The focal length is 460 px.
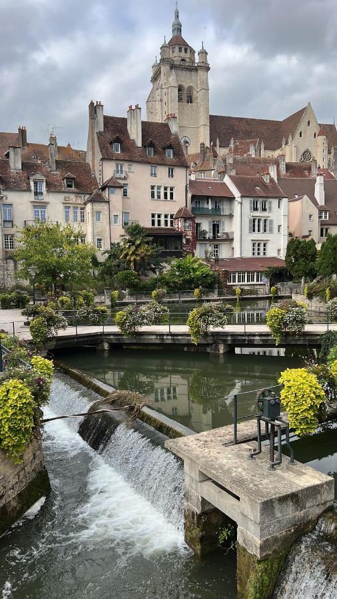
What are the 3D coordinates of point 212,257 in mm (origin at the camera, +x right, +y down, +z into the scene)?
(5012, -4786, 51812)

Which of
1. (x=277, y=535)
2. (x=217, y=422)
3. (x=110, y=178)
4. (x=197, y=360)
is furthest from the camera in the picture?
(x=110, y=178)

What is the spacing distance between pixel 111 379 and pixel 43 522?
982cm

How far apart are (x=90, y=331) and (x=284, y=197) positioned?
125 feet

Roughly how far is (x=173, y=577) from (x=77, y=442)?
596 centimetres

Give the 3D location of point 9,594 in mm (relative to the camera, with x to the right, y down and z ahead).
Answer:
(-2658, 4942, 7660)

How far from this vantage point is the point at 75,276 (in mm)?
33312

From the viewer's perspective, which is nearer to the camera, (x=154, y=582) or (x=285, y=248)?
(x=154, y=582)

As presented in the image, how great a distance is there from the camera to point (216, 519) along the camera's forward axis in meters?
7.96

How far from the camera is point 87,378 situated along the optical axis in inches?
650

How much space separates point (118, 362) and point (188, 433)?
11.4 m

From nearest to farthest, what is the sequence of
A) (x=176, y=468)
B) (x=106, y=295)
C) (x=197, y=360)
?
(x=176, y=468), (x=197, y=360), (x=106, y=295)

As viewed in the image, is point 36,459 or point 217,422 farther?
point 217,422

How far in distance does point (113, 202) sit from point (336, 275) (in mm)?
23032

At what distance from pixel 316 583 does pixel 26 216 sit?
4366 centimetres

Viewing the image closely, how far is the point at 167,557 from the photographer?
320 inches

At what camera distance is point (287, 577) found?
6.65m

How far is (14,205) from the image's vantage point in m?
44.5

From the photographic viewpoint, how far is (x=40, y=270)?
32.5 metres

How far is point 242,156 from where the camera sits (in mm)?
74188

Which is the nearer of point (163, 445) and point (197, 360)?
point (163, 445)

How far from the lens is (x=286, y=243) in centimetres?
5488

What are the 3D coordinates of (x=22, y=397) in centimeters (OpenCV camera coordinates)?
(-281, 187, 879)
